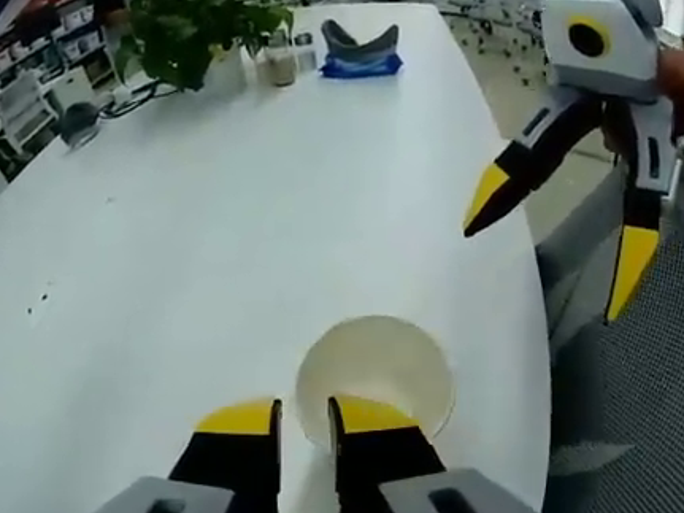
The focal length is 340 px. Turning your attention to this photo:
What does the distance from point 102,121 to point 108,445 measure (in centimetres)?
88.6

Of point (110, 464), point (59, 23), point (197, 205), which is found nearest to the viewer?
point (110, 464)

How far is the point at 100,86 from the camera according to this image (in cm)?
329.4

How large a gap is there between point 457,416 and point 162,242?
0.383m

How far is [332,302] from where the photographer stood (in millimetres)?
318

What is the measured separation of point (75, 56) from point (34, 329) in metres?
5.165

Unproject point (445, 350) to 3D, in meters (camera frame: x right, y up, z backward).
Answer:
(0.092, -0.082, -0.279)

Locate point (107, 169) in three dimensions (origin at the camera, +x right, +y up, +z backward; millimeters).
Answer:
(-459, 171, -528)

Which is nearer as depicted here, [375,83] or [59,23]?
[375,83]

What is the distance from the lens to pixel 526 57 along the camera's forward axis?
3056 millimetres

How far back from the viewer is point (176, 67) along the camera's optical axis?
54.7 cm

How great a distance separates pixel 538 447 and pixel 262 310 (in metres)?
0.286

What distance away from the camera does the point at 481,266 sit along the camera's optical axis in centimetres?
33.2

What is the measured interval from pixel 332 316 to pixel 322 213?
5.44 inches

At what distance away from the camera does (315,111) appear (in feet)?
1.864

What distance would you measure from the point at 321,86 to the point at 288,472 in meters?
0.680

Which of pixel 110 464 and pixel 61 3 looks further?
pixel 61 3

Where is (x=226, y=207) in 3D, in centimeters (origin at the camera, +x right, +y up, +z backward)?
(-15.0, 6.4, -41.6)

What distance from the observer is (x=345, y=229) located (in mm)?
376

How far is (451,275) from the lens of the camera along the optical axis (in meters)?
0.327

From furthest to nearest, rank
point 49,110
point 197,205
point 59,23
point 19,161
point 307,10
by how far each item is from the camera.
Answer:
point 59,23, point 49,110, point 19,161, point 307,10, point 197,205

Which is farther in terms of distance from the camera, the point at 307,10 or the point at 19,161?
the point at 19,161

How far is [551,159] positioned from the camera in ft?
0.618
